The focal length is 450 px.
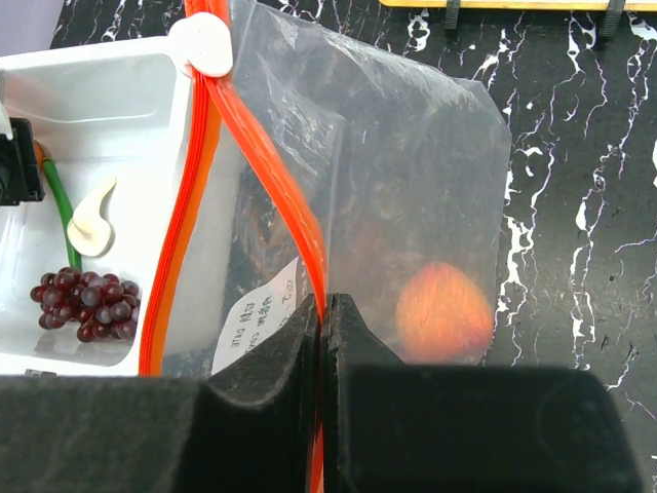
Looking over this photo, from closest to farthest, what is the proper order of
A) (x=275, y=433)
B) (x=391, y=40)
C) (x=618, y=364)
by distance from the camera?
(x=275, y=433) < (x=618, y=364) < (x=391, y=40)

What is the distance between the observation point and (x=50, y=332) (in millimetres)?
557

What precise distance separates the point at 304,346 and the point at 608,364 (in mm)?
370

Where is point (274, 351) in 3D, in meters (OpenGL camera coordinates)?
(-0.011, -0.022, -0.094)

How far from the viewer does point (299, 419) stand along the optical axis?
8.6 centimetres

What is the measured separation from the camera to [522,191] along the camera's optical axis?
0.416 m

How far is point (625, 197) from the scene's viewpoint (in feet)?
1.262

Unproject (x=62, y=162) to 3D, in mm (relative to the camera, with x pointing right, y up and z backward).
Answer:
(-366, 115, -626)

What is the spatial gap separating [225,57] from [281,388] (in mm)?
87

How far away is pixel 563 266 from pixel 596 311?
48 millimetres

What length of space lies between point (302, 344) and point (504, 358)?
0.348 m

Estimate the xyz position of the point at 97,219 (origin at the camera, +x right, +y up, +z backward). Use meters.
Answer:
(-0.285, 0.033, -0.561)

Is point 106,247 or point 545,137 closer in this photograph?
point 545,137

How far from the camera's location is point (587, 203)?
15.52 inches

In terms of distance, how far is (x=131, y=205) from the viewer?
56.9cm

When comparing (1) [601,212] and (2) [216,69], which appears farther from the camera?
(1) [601,212]

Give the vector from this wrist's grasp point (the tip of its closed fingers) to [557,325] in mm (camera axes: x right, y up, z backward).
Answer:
(206, -51, -236)

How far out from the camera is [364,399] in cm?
3.7

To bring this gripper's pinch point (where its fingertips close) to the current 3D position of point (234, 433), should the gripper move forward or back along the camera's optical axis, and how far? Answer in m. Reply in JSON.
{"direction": "back", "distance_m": 0.102}

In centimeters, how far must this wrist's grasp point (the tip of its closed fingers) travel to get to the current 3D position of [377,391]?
11.3

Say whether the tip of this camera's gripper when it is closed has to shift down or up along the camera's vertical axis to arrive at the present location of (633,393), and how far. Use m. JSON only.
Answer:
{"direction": "down", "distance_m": 0.104}

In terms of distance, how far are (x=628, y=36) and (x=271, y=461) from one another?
51.0 cm

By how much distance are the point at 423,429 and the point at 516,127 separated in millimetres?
454

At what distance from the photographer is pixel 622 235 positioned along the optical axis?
38.0 centimetres

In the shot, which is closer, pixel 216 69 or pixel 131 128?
pixel 216 69

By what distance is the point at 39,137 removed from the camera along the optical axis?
0.578 meters

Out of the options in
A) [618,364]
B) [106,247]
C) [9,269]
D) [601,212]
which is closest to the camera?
[618,364]
